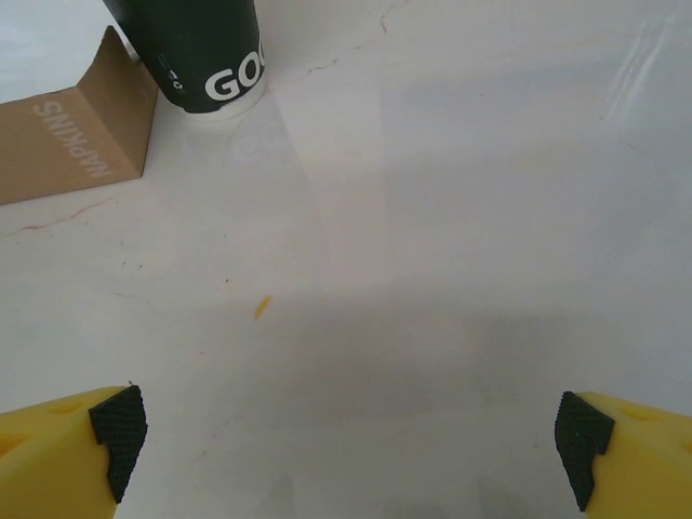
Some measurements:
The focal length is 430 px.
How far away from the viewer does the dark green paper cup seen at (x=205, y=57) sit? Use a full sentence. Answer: The picture puts the dark green paper cup seen at (x=205, y=57) at a depth of 22.2 cm.
